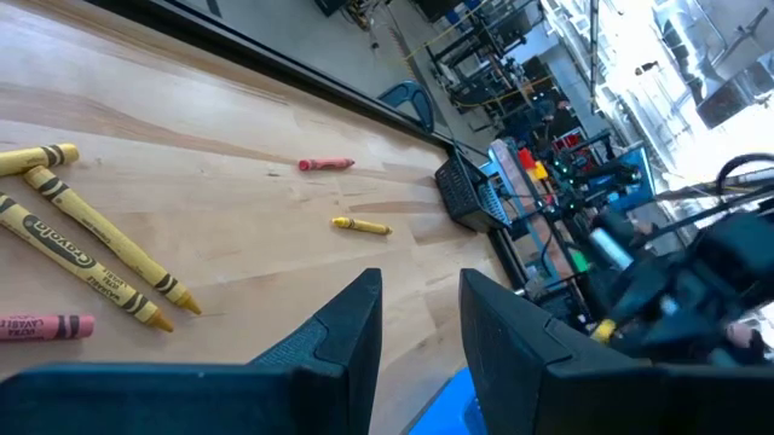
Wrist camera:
1. When the yellow crayon at x=41, y=179 is dragged toward the photo's centre, which side of it trails, right or left?
Left.
2. If the yellow crayon at x=41, y=179 were pushed sideways toward the image's middle, would it go right or left?
Right.
3. To close the horizontal gap between the pink crayon at x=19, y=326 and the gripper by moving only the gripper, should it be shifted right or left?
Left.
